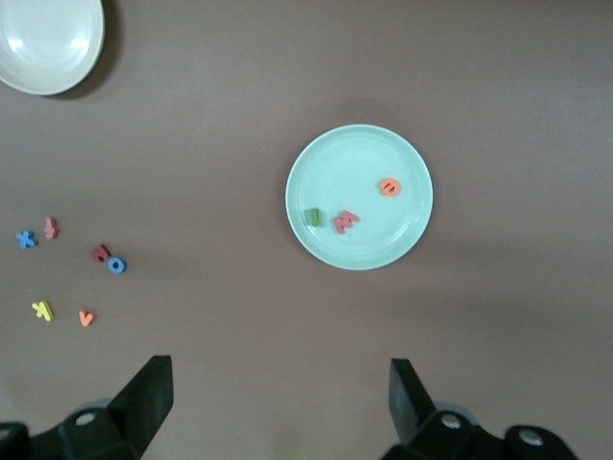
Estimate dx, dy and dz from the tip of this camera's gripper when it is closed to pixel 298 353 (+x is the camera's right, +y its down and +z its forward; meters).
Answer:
(-0.006, 0.133, 0.424)

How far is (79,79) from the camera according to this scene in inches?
19.98

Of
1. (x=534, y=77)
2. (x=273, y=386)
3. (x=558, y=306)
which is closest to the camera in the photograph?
(x=534, y=77)

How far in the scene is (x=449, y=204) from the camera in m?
0.517

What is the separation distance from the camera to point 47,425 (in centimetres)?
67.0

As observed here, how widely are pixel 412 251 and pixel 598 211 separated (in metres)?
0.253

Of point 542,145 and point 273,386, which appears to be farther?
point 273,386

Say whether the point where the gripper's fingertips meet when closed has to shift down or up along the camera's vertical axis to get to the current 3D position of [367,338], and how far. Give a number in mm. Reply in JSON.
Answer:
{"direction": "down", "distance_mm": 105}

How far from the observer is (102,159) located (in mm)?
553

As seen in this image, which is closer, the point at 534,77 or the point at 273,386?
the point at 534,77

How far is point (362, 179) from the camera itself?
51.7cm

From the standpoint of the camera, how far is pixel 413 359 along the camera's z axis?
1.869ft

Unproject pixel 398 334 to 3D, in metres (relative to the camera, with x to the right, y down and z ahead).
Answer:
(0.137, 0.158, 0.564)

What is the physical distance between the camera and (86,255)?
589 mm

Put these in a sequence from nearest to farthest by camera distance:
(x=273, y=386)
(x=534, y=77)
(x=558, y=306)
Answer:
(x=534, y=77), (x=558, y=306), (x=273, y=386)

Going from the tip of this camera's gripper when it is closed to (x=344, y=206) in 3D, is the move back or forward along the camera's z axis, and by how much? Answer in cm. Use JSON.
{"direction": "forward", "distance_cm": 36.4}

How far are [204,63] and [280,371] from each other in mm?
476

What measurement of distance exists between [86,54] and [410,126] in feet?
1.501

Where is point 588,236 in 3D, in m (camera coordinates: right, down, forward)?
(0.387, 0.007, 0.507)

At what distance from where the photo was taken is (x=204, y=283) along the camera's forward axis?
0.580 metres

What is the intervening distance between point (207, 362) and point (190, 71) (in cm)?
45.0

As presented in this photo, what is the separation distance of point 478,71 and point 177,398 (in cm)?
68.1

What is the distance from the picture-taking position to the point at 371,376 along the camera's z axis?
58.3cm

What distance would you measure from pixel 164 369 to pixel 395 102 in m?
0.454

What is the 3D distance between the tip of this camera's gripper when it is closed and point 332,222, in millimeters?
380

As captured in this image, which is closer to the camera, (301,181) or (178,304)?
(301,181)

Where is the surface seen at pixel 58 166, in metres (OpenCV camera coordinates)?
(-0.382, -0.100, 0.562)
